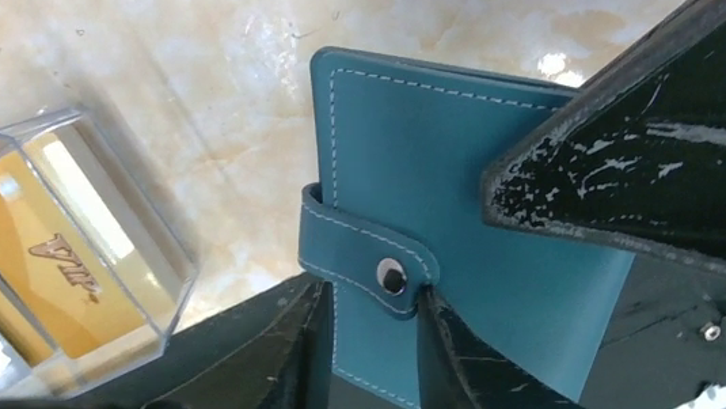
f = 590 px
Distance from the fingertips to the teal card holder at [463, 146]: 5 centimeters.
